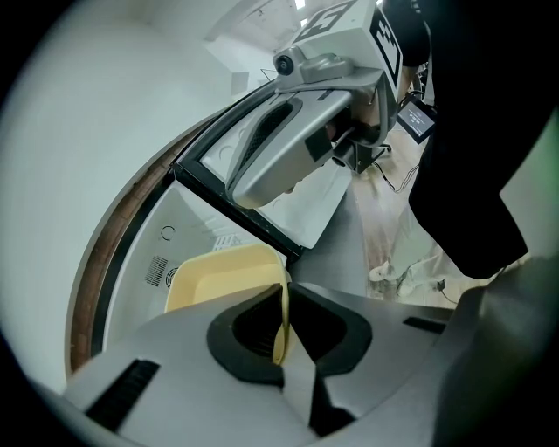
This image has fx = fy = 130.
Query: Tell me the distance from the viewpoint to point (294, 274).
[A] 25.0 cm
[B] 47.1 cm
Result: [B] 47.1 cm
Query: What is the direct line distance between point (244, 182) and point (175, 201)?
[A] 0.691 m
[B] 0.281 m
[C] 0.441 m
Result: [B] 0.281 m
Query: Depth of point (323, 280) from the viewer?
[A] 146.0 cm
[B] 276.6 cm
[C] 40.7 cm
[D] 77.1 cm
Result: [C] 40.7 cm
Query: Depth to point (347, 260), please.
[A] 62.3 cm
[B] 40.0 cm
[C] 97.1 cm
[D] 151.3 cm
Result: [B] 40.0 cm
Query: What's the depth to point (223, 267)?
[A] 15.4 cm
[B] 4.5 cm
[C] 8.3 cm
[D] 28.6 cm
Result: [A] 15.4 cm
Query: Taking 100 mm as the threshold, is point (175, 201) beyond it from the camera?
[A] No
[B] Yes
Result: [B] Yes
